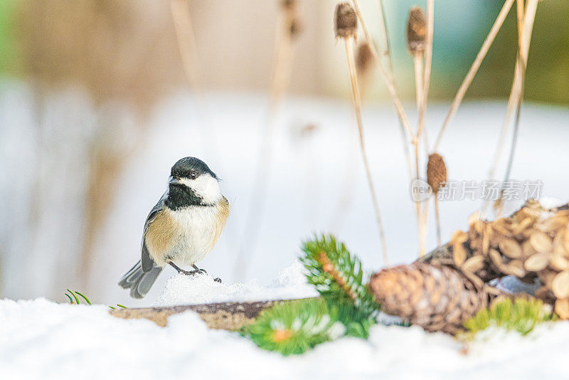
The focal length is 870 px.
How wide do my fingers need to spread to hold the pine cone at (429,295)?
45 mm
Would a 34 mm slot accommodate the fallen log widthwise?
yes
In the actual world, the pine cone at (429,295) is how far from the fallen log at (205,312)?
190 mm
